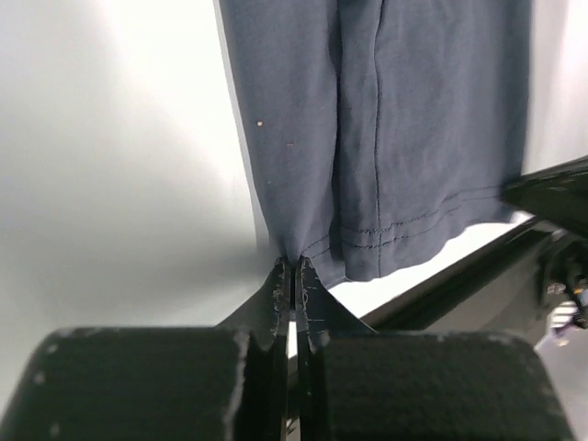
the spot at pixel (454, 80)-to-spot at pixel (569, 168) depth gap (centimetres): 4.6
proximity winner the spot at pixel (204, 299) vs the spot at pixel (137, 190): spot at pixel (137, 190)
the spot at pixel (136, 143) distance to camera (centimetres): 10.4
the spot at pixel (293, 29) depth estimate (centimetres): 12.3
3D distance between the spot at pixel (137, 190) and the spot at pixel (204, 299) (centimetres): 4.6
the spot at pixel (254, 240) / the spot at pixel (454, 80) distance (centimetres): 12.6
